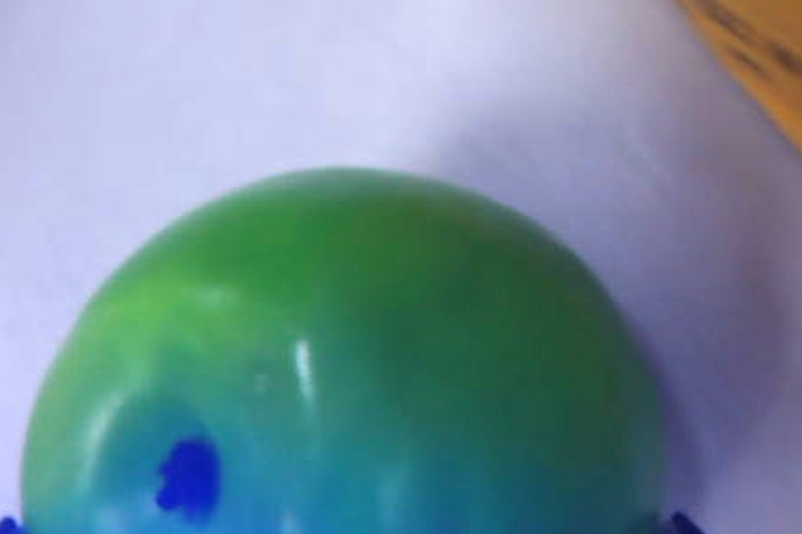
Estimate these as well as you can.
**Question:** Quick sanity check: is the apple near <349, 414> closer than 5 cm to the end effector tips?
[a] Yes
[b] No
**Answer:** a

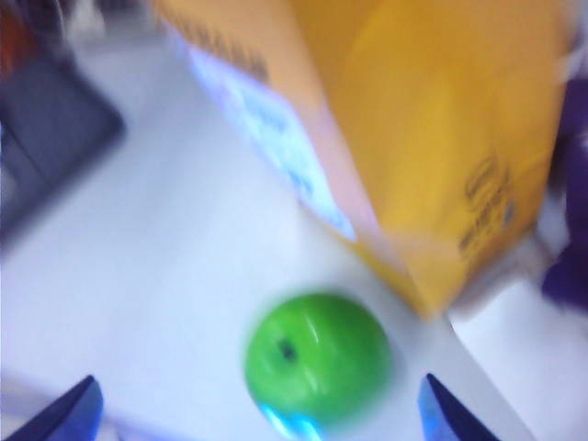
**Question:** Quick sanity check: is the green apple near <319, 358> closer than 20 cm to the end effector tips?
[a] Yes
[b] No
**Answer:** a

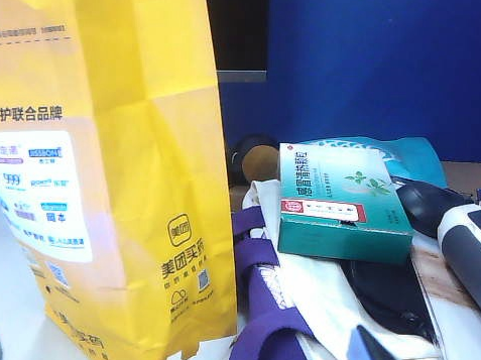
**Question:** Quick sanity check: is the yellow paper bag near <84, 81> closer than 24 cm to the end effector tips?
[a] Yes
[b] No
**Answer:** a

